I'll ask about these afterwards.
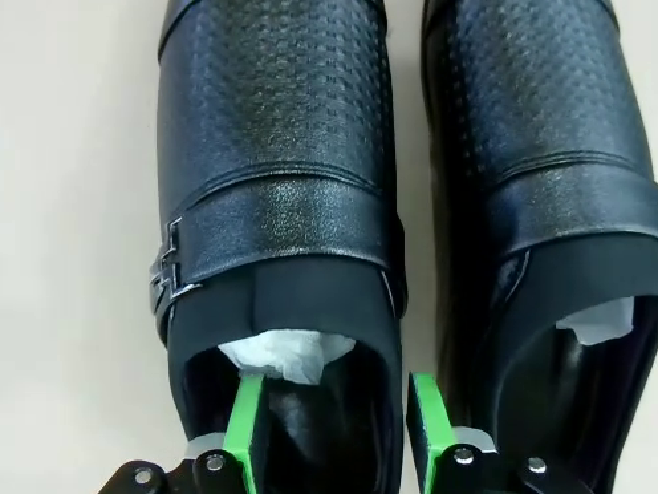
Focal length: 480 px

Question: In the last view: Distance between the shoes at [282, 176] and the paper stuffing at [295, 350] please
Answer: 1.9in

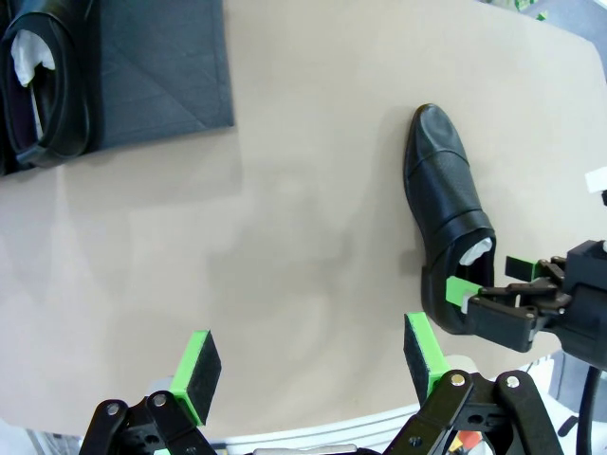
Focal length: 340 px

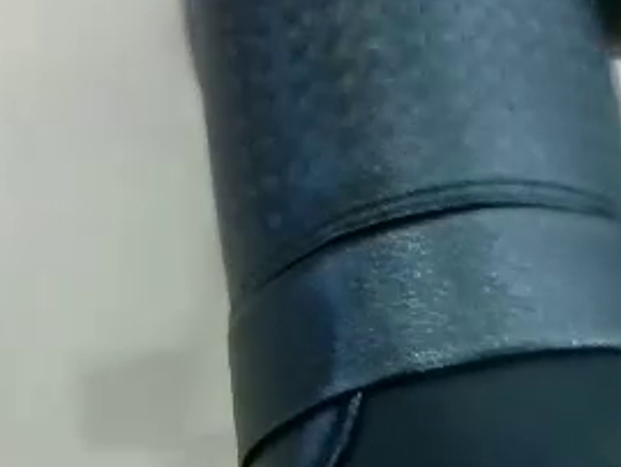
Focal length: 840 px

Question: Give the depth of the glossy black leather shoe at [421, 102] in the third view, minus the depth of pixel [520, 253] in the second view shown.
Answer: -12.9in

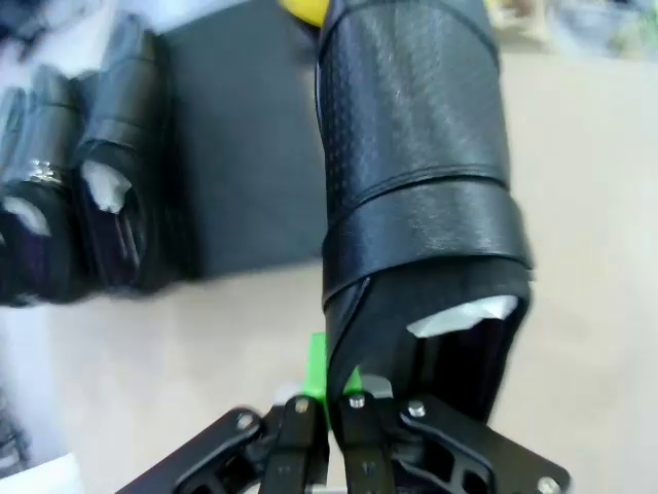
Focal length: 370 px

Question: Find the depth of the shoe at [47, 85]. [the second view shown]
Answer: 9.0in

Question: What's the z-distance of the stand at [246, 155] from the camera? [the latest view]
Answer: 12.4in

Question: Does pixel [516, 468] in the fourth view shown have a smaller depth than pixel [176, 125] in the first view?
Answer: yes

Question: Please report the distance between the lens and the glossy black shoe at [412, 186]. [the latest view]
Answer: 4.0in

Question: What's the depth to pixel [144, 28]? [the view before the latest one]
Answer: 9.4in

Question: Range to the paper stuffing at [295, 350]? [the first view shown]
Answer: 5.3in

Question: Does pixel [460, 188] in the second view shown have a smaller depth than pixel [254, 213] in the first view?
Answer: no

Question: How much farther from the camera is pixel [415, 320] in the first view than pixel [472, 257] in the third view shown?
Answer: 4.1in

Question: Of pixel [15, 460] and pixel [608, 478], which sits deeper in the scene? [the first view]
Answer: pixel [15, 460]

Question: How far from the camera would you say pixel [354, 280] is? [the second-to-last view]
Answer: 4.5in

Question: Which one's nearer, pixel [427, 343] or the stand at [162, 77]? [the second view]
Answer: pixel [427, 343]

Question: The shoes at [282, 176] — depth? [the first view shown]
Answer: 5.0in

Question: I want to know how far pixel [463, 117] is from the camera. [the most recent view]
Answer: 4.1in

